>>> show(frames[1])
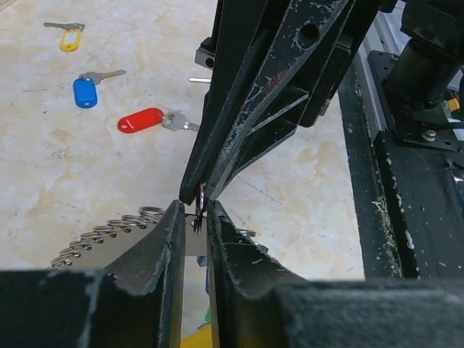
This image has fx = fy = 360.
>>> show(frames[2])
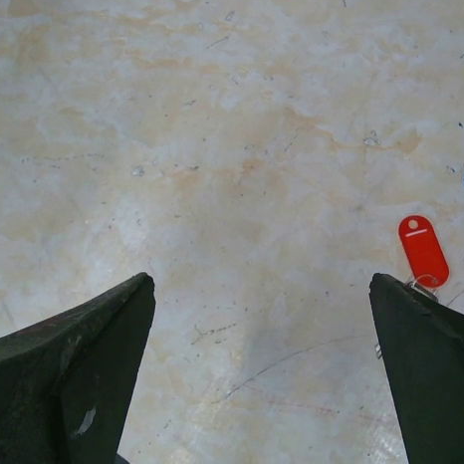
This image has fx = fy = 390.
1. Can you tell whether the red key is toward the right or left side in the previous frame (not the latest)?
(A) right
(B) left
(B) left
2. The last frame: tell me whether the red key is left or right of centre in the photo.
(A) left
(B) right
(B) right
